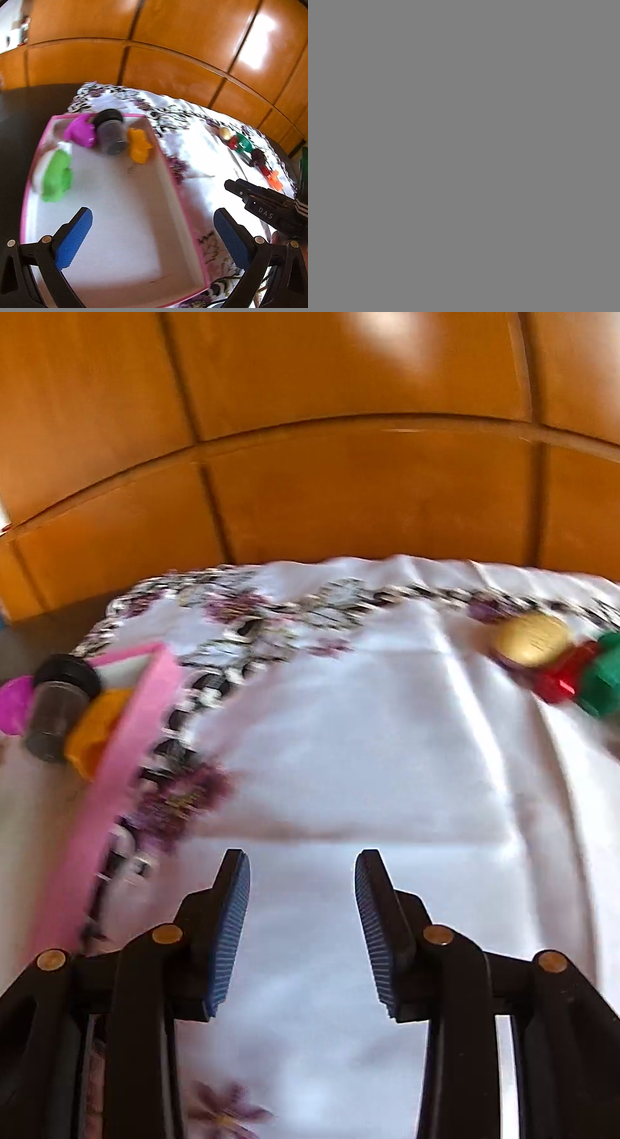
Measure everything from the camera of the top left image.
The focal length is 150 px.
Which one is less deep in the scene, the surface at x=211, y=141 or the surface at x=36, y=175? Answer: The surface at x=36, y=175
Please give distance of the glossy wooden wardrobe doors at pixel x=201, y=47 from the surface at x=38, y=227. Answer: 0.616 meters
Which of the surface at x=38, y=227 or the surface at x=268, y=164 is the shorter distance from the camera? Answer: The surface at x=38, y=227
